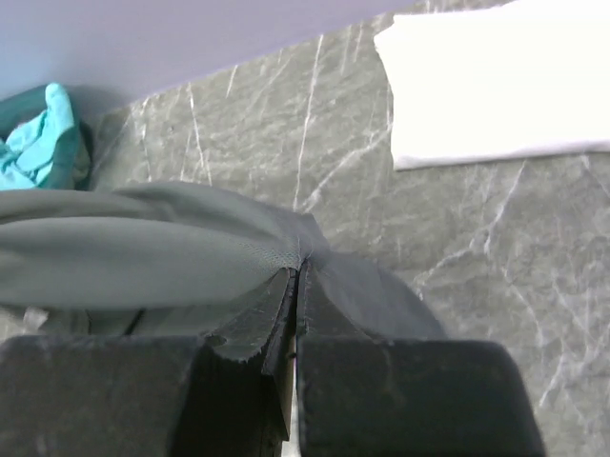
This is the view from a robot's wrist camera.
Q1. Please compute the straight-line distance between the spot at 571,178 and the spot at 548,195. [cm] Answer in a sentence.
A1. The vector from the spot at 571,178 to the spot at 548,195 has a length of 3.1 centimeters.

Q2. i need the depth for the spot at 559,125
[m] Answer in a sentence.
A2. The estimated depth of the spot at 559,125 from the camera is 0.400 meters.

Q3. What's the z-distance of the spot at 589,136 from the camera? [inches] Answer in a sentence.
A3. Measured from the camera, the spot at 589,136 is 15.4 inches away.

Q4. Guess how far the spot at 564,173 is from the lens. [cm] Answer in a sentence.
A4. In camera coordinates, the spot at 564,173 has a depth of 40.8 centimeters.

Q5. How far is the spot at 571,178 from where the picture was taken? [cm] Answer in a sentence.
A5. In this image, the depth of the spot at 571,178 is roughly 40.4 centimeters.

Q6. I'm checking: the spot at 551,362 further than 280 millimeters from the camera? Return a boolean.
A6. true

